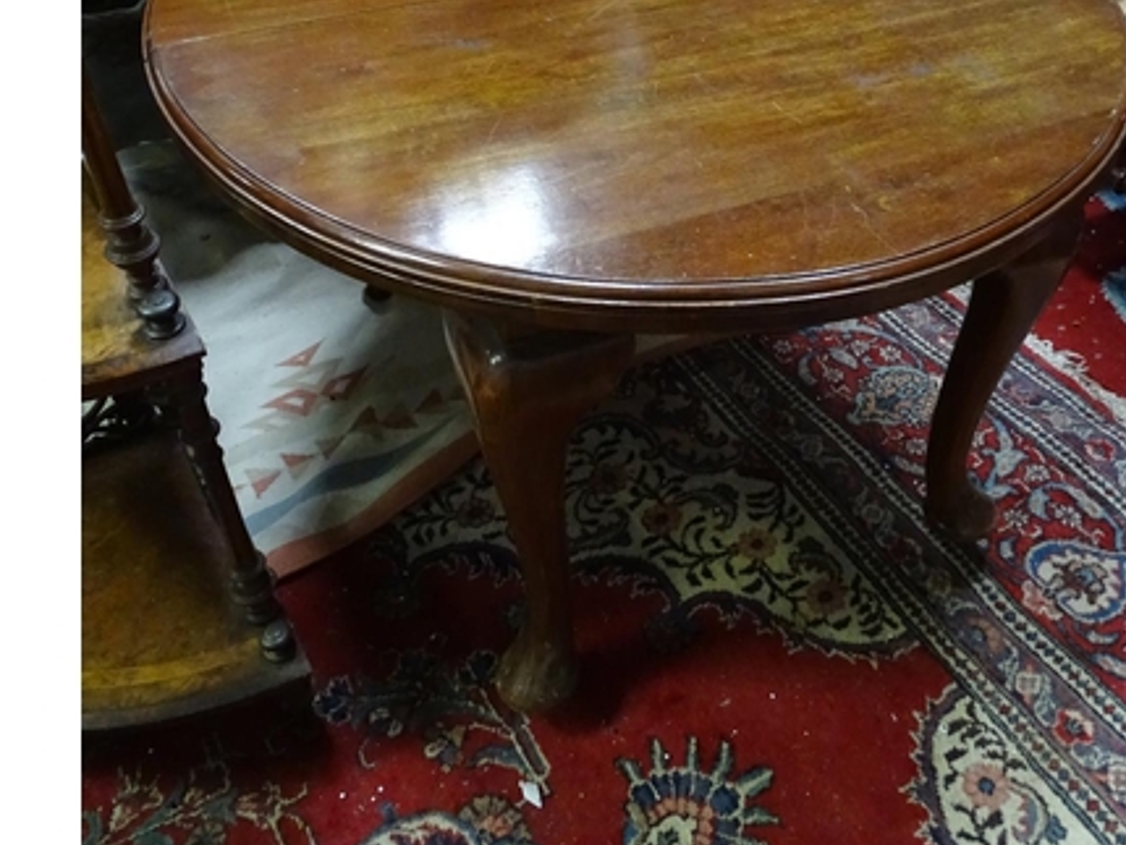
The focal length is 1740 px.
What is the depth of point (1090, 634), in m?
2.353
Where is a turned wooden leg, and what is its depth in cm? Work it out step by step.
Location: (530, 472)
Opposite edges: (530, 330), (540, 707)
Size in the image = √((540 - 530)² + (707 - 330)²) = 377 px
True size ≈ 42.7 cm
Depth = focal length × true size / size in the image = 1740 × 42.7 / 377 = 197.1 cm
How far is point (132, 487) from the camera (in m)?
2.348
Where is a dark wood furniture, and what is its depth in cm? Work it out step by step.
Location: (648, 111)
Opposite edges: (153, 71), (1111, 150)
Size in the image = √((1111 - 153)² + (150 - 71)²) = 961 px
True size ≈ 111.8 cm
Depth = focal length × true size / size in the image = 1740 × 111.8 / 961 = 202.4 cm
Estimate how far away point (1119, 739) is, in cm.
223.8
